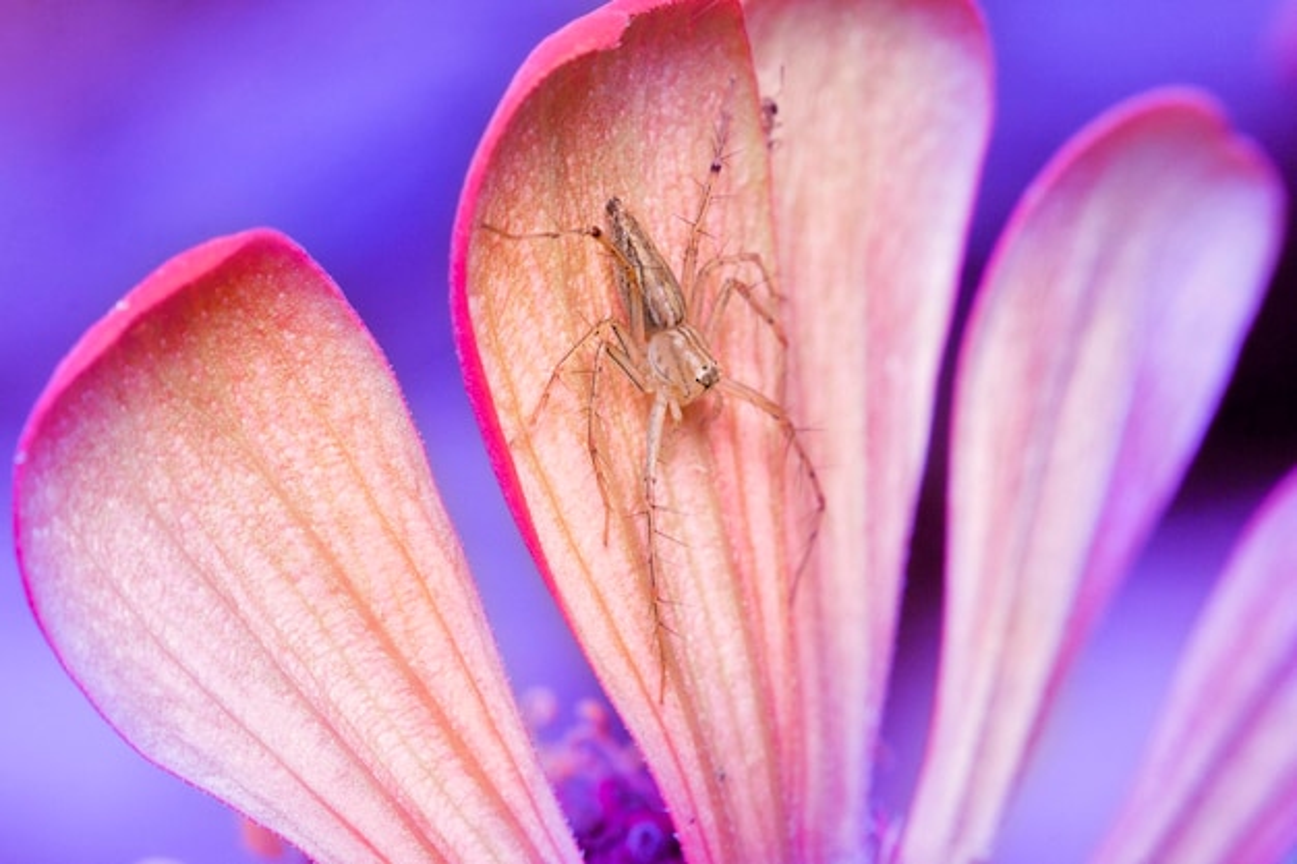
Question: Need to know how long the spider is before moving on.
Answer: 1.8 centimetres

